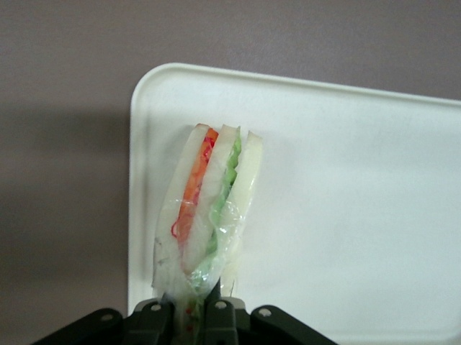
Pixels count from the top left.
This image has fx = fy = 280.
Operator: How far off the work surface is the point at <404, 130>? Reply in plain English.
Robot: It's 0mm up.
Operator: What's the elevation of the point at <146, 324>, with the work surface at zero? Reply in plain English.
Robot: It's 146mm up.
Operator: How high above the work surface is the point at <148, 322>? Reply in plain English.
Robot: It's 145mm up.
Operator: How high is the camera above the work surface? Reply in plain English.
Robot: It's 235mm up.
